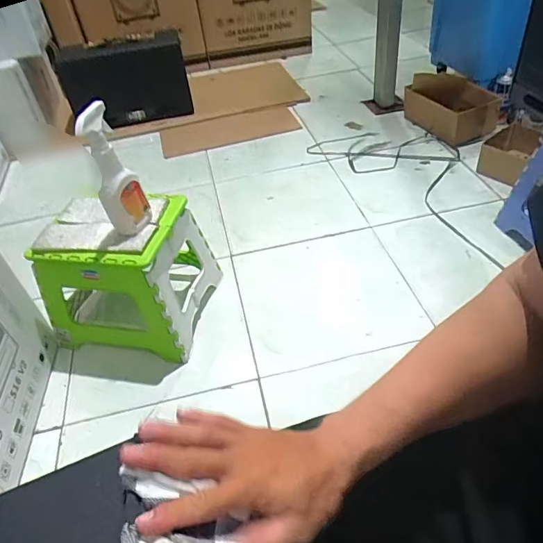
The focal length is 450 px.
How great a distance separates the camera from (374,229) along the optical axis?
1.25m

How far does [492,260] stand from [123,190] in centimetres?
87.8

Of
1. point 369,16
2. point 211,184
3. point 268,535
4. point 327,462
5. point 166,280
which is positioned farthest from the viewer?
point 369,16

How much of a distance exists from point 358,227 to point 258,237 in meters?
0.28

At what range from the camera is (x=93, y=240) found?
867mm

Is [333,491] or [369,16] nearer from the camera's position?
[333,491]

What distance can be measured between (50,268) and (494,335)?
0.80 meters

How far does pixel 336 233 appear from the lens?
1.25m

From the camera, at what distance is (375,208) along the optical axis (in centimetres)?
130.9

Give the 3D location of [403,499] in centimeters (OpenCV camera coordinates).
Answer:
(11.9, 20.5, 40.1)

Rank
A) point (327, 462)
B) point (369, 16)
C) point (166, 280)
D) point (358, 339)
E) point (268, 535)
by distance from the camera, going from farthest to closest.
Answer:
point (369, 16) → point (358, 339) → point (166, 280) → point (327, 462) → point (268, 535)

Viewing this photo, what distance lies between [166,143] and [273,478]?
5.689ft

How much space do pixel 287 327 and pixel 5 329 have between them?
0.56m

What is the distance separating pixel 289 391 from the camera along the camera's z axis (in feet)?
2.92

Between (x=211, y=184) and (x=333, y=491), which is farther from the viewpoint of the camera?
(x=211, y=184)

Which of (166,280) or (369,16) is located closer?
(166,280)

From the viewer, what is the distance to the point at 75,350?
1.02 meters

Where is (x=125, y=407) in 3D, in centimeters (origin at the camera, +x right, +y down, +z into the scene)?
(-29.5, 27.4, 90.3)

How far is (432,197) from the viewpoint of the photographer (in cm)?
130.4

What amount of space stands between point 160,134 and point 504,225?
1.31 m

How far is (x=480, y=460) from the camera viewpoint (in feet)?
1.23

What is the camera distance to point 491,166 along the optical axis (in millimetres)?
1422

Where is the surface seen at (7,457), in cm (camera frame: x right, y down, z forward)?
(-46.5, 32.9, 78.8)
